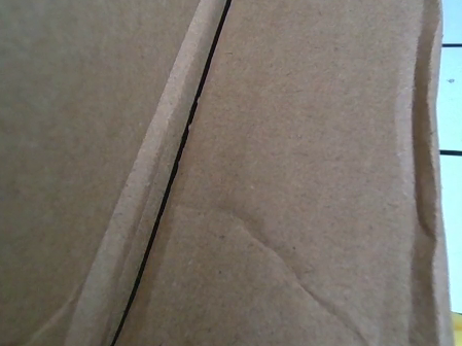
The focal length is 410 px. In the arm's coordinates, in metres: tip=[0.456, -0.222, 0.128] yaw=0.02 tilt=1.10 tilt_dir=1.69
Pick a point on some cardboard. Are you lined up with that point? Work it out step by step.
Cardboard: pixel (290, 302)
Spot straight below the gripper: (279, 326)
Offset right in the image: about 0.008 m
Offset up in the image: about -0.007 m (as if seen from straight overhead; perspective puts the point's pixel above the landing spot)
Image right, in the arm's axes = (cos(yaw), sin(yaw)) = (cos(0.02), sin(0.02)) = (1.000, 0.020)
Image up, in the arm's axes = (-sin(yaw), cos(yaw)) = (-0.020, 1.000)
Move = offset right * image right + offset up * image up = 0.008 * (1.000, 0.020) + (-0.007) * (-0.020, 1.000) = (0.008, -0.007) m
Goal = tip + move = (0.456, -0.222) + (0.008, -0.007) = (0.464, -0.229) m
Distance to move = sqrt(0.008^2 + (-0.007)^2) = 0.011 m
Lined up (within 0.02 m)? 0.011 < 0.02, so yes
